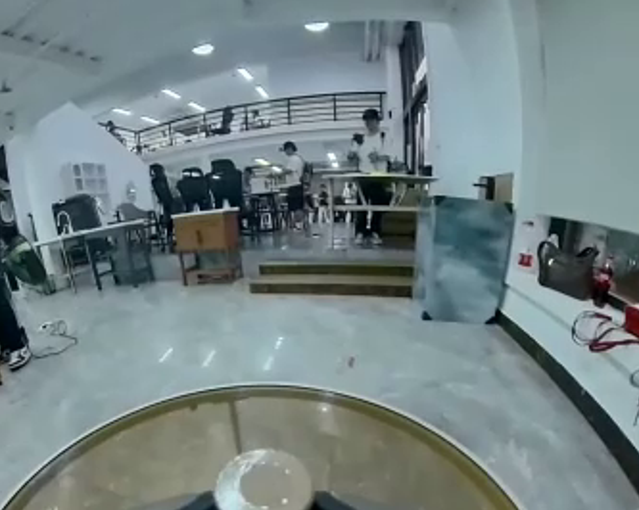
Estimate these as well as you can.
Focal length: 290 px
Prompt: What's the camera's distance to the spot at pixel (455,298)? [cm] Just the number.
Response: 186.3

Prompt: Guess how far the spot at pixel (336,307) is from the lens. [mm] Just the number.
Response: 2125

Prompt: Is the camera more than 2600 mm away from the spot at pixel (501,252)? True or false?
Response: false

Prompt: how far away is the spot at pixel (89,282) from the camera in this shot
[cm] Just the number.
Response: 341.3

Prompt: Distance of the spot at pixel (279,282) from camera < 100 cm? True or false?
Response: false

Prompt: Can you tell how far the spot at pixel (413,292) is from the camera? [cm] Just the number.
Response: 232.5

